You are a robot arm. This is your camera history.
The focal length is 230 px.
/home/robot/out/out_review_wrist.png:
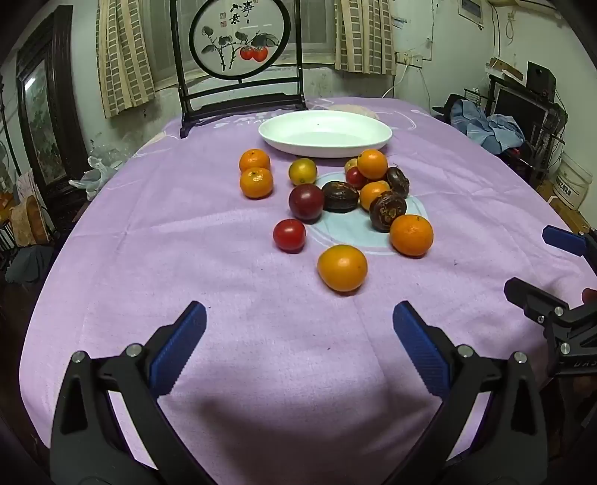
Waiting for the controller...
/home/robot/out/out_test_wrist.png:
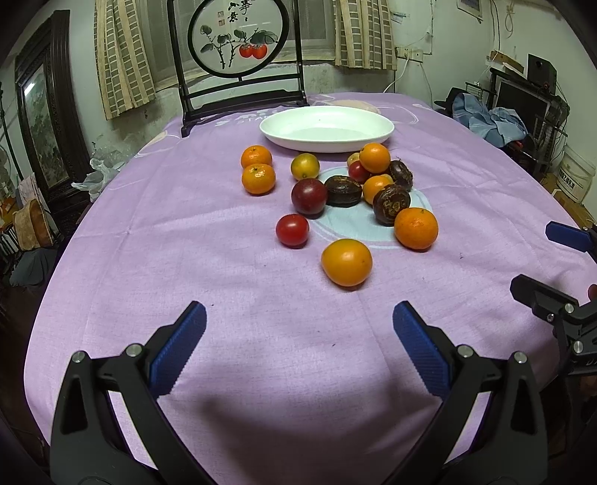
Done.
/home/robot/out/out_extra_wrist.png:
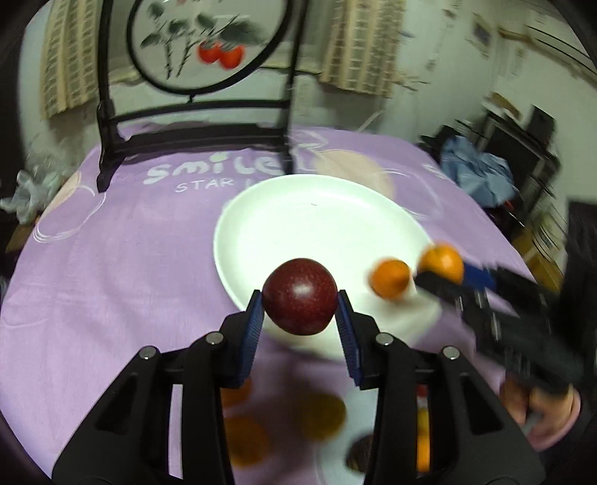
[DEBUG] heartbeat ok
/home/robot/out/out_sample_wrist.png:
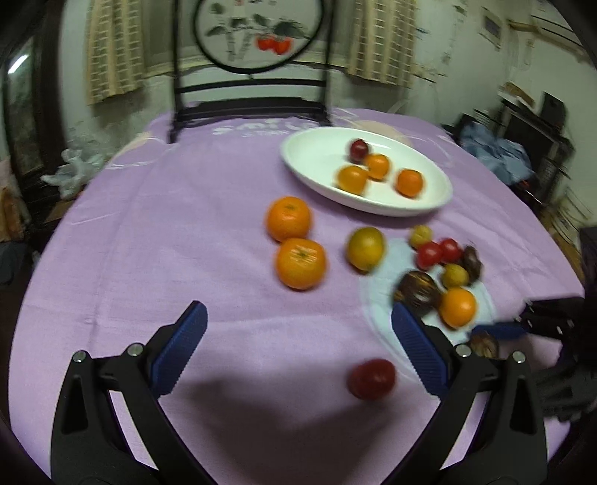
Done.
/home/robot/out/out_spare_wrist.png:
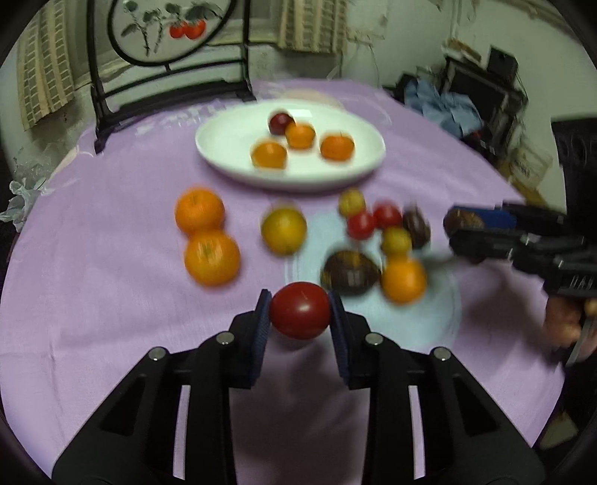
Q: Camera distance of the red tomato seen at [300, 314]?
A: 100 millimetres
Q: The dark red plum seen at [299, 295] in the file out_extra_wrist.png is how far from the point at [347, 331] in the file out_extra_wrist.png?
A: 27 millimetres
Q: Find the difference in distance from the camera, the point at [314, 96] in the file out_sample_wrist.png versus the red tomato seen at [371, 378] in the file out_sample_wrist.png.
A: 887 millimetres
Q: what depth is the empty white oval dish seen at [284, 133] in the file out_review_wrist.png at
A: 445 millimetres
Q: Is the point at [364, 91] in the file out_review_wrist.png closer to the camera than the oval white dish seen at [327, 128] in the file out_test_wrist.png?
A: no
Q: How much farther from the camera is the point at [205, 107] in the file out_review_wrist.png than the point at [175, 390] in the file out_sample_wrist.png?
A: 443 millimetres
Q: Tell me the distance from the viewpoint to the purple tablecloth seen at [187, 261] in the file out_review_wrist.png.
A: 211 millimetres
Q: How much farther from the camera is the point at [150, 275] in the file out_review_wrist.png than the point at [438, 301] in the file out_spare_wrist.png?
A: 29 millimetres
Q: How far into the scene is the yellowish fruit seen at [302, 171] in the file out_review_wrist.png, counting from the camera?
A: 282 millimetres
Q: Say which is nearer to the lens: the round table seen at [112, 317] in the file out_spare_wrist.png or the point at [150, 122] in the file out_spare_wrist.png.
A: the round table seen at [112, 317] in the file out_spare_wrist.png
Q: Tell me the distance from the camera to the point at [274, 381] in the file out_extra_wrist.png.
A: 157 millimetres
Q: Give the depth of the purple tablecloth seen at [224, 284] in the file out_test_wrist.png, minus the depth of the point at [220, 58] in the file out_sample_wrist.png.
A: -189 millimetres
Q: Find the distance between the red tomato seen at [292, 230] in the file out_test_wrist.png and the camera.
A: 204 millimetres
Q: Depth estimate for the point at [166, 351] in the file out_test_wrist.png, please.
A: 67 millimetres
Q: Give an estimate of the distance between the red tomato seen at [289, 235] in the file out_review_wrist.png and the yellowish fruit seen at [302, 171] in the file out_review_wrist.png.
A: 112 millimetres
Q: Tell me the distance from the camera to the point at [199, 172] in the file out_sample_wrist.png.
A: 303 millimetres
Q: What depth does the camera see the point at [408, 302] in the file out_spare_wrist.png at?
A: 154 millimetres
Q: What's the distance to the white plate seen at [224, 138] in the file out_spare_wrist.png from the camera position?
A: 299 millimetres
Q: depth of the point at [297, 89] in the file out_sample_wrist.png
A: 968 millimetres
